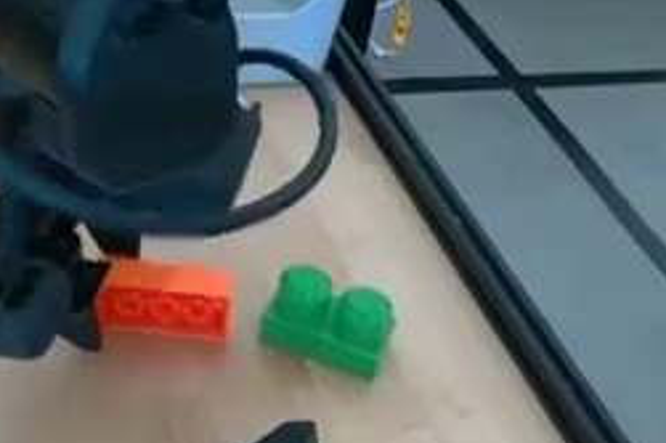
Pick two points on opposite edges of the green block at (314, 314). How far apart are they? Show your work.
Real size: about 6.0 cm
Edges: (274, 300), (389, 340)
Apparent size = sqrt((389 - 274)^2 + (340 - 300)^2) = 122 px
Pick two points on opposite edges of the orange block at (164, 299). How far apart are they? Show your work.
Real size: about 3.4 cm
Edges: (161, 332), (169, 263)
Apparent size = sqrt((169 - 161)^2 + (332 - 263)^2) = 69 px
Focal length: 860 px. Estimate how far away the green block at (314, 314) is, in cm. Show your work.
Depth = focal length * real size / apparent size = 860 * 6.0 / 122 = 42.3 cm
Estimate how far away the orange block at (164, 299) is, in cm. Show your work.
Depth = focal length * real size / apparent size = 860 * 3.4 / 69 = 42.4 cm
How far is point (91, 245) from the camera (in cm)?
44.5
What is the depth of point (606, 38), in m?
2.682
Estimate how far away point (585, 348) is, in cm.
171.0
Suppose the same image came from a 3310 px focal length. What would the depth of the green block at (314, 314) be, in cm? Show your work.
Depth = focal length * real size / apparent size = 3310 * 6.0 / 122 = 162.8 cm
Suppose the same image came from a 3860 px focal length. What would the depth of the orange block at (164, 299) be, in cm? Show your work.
Depth = focal length * real size / apparent size = 3860 * 3.4 / 69 = 190.2 cm
